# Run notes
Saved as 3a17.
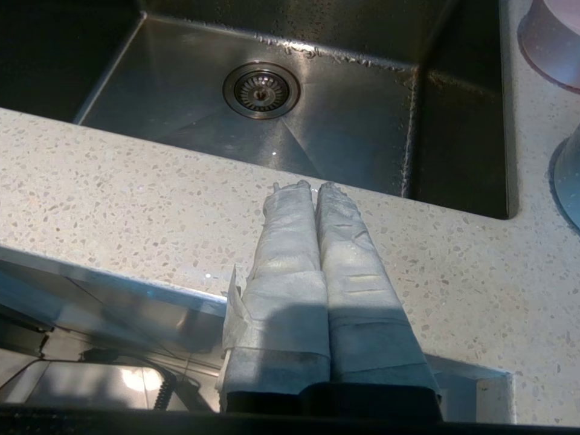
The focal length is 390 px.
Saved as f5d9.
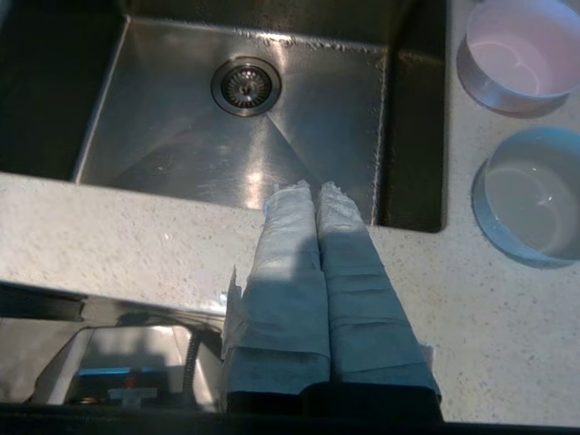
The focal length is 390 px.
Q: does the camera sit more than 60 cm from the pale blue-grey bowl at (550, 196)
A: no
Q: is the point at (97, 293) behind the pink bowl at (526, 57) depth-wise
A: no
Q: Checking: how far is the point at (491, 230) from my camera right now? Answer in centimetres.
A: 34.3 cm
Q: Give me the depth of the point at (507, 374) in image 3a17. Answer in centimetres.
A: 22.0 cm
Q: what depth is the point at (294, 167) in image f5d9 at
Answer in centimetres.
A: 61.5 cm
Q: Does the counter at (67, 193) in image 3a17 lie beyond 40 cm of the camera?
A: no
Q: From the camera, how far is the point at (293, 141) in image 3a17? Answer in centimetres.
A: 55.9 cm
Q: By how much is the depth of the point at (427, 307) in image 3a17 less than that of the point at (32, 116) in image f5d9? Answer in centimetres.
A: 26.3 cm
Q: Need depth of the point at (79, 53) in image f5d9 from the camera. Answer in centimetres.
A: 57.2 cm
